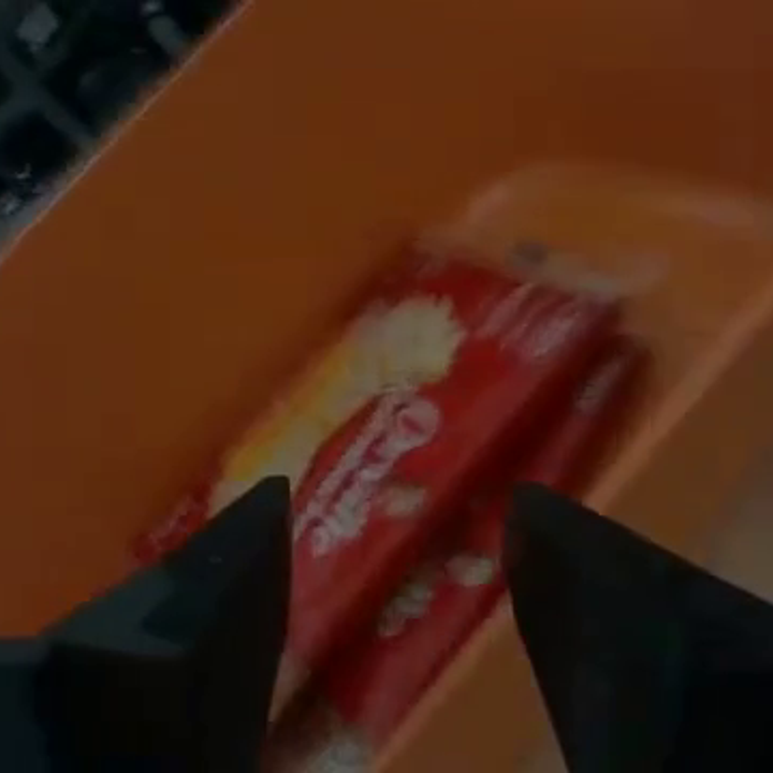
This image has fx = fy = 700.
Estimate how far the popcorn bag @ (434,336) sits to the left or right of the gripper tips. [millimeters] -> 17 millimeters right
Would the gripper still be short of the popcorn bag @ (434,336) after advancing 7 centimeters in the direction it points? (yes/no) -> yes
